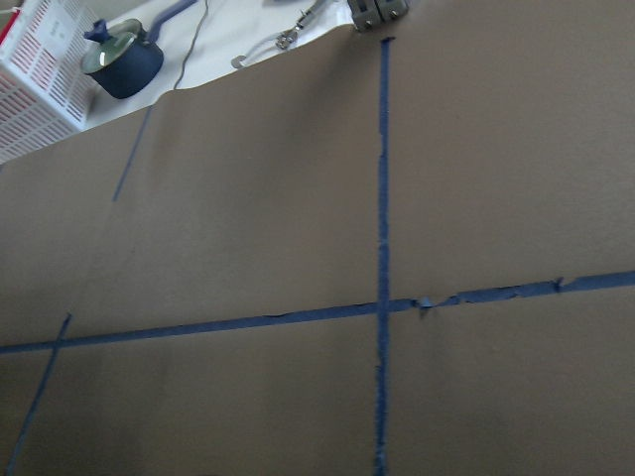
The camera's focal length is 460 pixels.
How far away from the viewer does the spot at pixel (578, 106) sit? -> From the lens, the spot at pixel (578, 106) is about 38.4 centimetres away.
Could you estimate how far the spot at pixel (358, 168) is from the camera? -> Looking through the camera, the spot at pixel (358, 168) is about 46.4 centimetres away.
distance from camera to the spot at pixel (483, 20)? -> Measured from the camera, the spot at pixel (483, 20) is 49.1 centimetres away.
How far is the spot at pixel (179, 67) from where the picture was taken? -> The image puts the spot at pixel (179, 67) at a depth of 100.2 centimetres.
Verify: the spot at pixel (181, 211) has smaller depth from the camera than the spot at pixel (559, 109). Answer yes or no. -> No.
Tell me the distance from the viewpoint to the spot at pixel (153, 458). -> Measured from the camera, the spot at pixel (153, 458) is 40.0 centimetres away.
How far is the spot at pixel (179, 67) away from the spot at pixel (181, 211)? -> The spot at pixel (179, 67) and the spot at pixel (181, 211) are 57.0 centimetres apart.
Roughly how far is the spot at pixel (578, 106) from the spot at pixel (358, 168) in the actual scene? -> The spot at pixel (358, 168) lies at a distance from the spot at pixel (578, 106) of about 19.9 centimetres.
